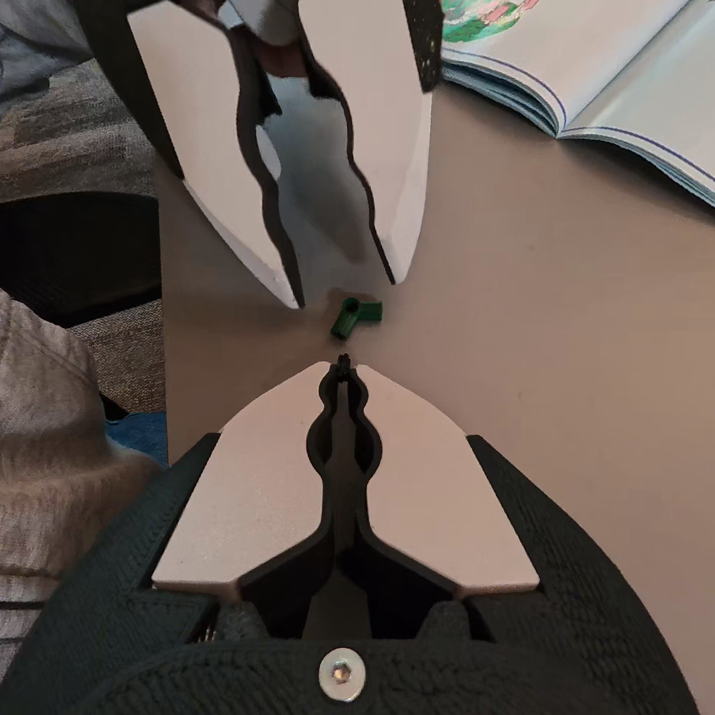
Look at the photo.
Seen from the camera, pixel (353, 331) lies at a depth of 6.5 in.
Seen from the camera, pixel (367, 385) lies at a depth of 4.4 in.
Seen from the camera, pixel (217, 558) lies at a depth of 2.5 in.
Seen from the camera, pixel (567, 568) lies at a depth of 2.5 in.
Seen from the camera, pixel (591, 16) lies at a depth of 7.9 in.
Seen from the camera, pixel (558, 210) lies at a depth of 7.1 in.
